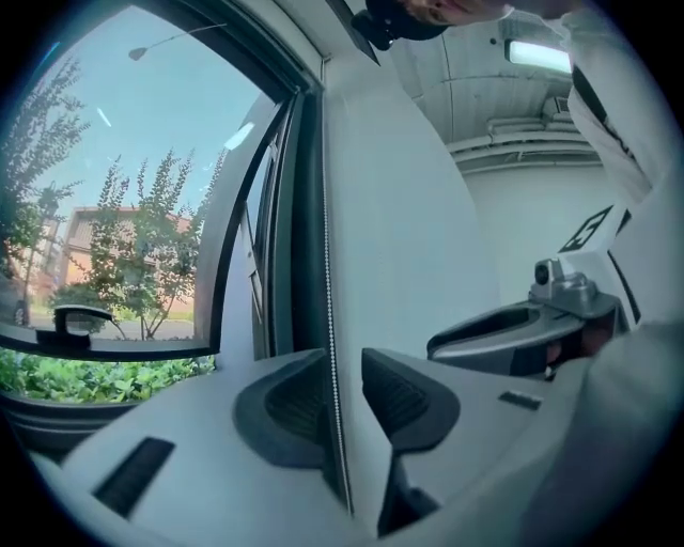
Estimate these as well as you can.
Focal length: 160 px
- The spot at pixel (207, 317) and the spot at pixel (398, 209): which of them is farther from the lens? Answer in a sentence.
- In this photo, of the spot at pixel (207, 317) and the spot at pixel (398, 209), the more distant one is the spot at pixel (207, 317).
- Distance between the spot at pixel (398, 209) and the spot at pixel (376, 264) please
(in m) Answer in a sentence.
- In the real scene, the spot at pixel (398, 209) and the spot at pixel (376, 264) are separated by 0.089 m, point to point.
- Less than 0.35 m from the camera: is that where the spot at pixel (280, 232) is?
- yes
- Seen from the camera, which is farther off, the spot at pixel (442, 256) or the spot at pixel (376, 264)? Answer in a sentence.
- Of the spot at pixel (442, 256) and the spot at pixel (376, 264), the one farther from the camera is the spot at pixel (376, 264).
- Based on this photo, what's the distance between the spot at pixel (239, 307) and the spot at pixel (280, 232)? (in m) Answer in a sentence.
- As the crow flies, the spot at pixel (239, 307) to the spot at pixel (280, 232) is 0.224 m.
